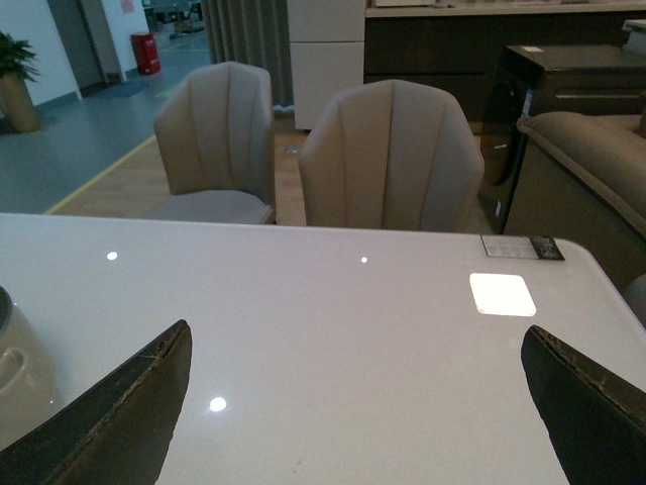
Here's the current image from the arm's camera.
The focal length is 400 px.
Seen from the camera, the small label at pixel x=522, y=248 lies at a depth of 76 centimeters.
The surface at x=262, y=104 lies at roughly 126 centimeters from the camera.
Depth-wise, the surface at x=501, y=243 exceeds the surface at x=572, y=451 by 70 centimeters.
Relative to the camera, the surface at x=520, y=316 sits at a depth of 61 centimeters.
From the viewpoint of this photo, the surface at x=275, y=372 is 52 centimeters away.
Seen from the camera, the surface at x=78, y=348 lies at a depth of 56 centimeters.
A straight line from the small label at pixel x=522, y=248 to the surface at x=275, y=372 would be 53 centimeters long.
